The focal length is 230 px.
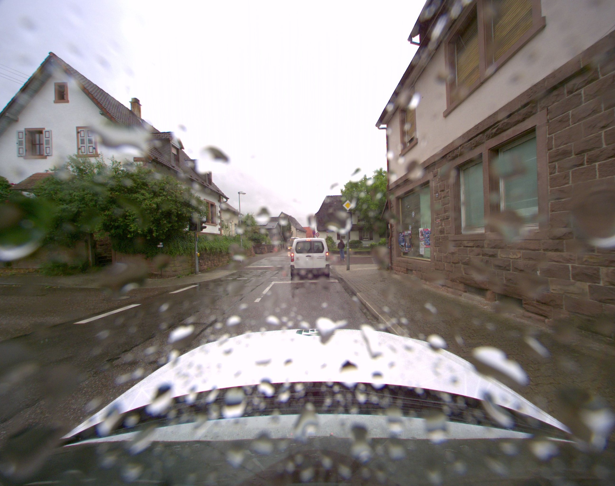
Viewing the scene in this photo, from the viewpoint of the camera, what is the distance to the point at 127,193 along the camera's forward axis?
10025 mm

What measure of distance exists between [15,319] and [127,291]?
22.4 feet

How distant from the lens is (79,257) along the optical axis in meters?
11.0

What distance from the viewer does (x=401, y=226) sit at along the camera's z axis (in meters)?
9.35

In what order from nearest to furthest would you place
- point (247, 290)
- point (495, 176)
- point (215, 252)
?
point (495, 176) → point (247, 290) → point (215, 252)

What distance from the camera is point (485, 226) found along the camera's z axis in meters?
4.68

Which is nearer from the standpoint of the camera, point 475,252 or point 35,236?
point 475,252

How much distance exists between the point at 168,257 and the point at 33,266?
6.31 meters

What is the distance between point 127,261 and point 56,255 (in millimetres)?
3276

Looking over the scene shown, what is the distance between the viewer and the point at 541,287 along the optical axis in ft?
11.8

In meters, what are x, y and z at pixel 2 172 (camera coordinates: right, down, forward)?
(-16.95, -3.76, 12.63)

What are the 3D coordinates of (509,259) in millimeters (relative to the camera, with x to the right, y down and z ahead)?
(3540, 325, 4119)

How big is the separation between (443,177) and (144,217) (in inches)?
437

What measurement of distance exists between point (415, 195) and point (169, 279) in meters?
11.1

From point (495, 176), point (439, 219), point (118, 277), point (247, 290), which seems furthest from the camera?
point (118, 277)

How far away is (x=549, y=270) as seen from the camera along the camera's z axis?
344 centimetres

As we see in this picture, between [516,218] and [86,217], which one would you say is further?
[86,217]

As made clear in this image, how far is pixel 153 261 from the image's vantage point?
36.7ft

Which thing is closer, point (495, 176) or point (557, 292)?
point (557, 292)

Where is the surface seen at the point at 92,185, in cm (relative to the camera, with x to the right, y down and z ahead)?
(-856, -217, 897)

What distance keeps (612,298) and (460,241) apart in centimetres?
276

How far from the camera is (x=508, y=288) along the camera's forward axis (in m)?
4.08

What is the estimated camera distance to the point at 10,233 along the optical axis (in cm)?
1018
